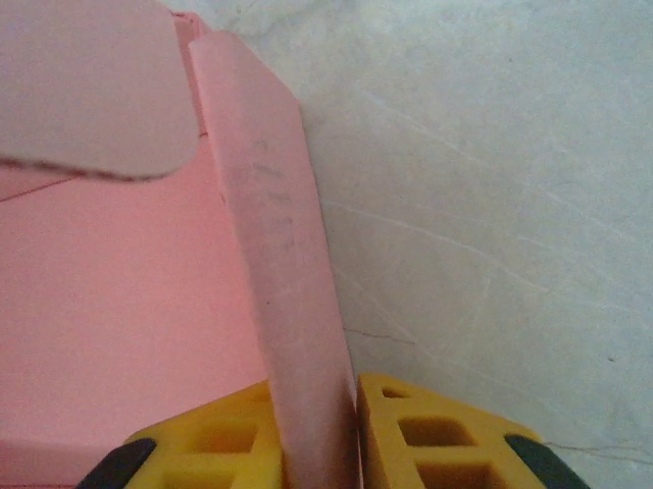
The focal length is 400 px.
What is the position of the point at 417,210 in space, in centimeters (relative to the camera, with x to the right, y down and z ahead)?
(2.2, -0.8, 9.3)

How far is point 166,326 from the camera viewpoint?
112 millimetres

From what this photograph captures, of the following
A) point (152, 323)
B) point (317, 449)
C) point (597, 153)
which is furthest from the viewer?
point (152, 323)

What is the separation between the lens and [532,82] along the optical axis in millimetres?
84

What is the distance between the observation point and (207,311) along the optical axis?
108 mm

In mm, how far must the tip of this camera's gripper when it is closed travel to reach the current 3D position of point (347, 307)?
22

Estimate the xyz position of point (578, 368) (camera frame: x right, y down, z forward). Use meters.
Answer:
(0.055, 0.027, 0.086)

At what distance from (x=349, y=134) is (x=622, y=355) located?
0.251 feet

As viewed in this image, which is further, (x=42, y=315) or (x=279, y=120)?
(x=42, y=315)

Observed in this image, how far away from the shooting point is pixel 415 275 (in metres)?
0.10

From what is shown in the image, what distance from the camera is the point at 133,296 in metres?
0.12

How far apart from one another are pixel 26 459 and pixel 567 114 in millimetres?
189

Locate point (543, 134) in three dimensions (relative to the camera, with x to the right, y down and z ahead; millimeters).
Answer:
(47, -24, 84)

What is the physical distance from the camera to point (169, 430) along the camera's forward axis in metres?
0.07

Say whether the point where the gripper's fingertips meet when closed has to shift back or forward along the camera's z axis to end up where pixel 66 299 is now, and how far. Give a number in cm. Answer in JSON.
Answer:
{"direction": "forward", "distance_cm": 3.0}

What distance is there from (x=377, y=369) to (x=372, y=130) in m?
0.06

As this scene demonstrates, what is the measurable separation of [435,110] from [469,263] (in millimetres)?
36

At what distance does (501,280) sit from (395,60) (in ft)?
0.18

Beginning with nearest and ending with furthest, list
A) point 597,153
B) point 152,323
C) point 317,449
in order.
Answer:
point 317,449, point 597,153, point 152,323

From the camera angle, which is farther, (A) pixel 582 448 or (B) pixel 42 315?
(B) pixel 42 315

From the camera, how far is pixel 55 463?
130mm

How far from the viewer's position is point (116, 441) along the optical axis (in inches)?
4.84

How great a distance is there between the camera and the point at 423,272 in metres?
0.09

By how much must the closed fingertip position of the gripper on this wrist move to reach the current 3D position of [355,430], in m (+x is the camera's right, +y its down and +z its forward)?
(0.006, 0.007, -0.002)

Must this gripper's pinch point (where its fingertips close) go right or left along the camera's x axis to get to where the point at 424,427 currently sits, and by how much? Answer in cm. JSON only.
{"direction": "right", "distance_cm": 1.7}

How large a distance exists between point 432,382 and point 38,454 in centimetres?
13.2

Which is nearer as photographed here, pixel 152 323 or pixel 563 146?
pixel 563 146
